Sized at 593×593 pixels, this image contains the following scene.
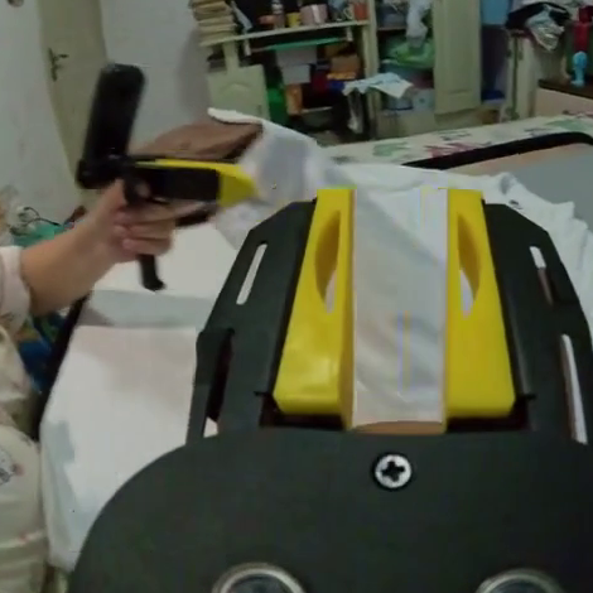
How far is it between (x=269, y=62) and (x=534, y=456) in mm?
3804

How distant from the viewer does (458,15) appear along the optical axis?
253.8cm

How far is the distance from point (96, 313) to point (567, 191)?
3.633ft

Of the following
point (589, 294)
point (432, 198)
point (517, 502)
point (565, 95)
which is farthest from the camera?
point (565, 95)

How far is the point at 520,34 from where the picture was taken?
6.636 feet

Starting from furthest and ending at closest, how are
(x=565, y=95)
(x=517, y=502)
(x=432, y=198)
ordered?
(x=565, y=95), (x=432, y=198), (x=517, y=502)

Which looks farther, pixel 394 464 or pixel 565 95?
pixel 565 95

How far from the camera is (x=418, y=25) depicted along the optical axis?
262.0cm

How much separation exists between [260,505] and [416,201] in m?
0.80

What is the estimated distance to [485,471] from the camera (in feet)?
0.16

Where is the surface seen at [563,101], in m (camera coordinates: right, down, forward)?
(1.818, -1.283, 1.735)

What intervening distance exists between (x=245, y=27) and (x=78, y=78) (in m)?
1.75

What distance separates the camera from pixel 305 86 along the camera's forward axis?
336.7 centimetres

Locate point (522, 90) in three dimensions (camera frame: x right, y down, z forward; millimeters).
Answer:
(1918, -1727, 2292)

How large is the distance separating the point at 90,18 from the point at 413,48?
3526 mm

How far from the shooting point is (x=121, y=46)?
3.25 metres

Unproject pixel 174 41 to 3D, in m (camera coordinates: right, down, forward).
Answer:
(-1.525, -2.634, 3.251)

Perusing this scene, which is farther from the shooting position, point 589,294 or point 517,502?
point 589,294

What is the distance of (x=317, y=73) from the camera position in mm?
3214

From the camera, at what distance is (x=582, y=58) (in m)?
1.54

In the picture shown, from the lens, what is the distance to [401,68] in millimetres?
2990

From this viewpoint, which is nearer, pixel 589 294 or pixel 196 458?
pixel 196 458

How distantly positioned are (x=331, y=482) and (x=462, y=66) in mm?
4046
